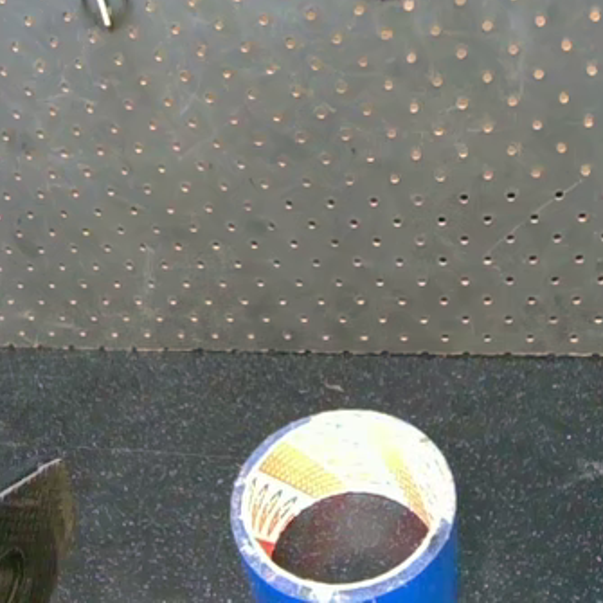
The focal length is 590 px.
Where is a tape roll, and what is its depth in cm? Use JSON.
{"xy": [346, 456], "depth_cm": 27.4}
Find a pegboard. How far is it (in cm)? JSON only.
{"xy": [571, 155], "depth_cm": 30.7}
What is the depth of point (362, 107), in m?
0.317
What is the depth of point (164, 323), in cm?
40.7
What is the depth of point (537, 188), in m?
0.318
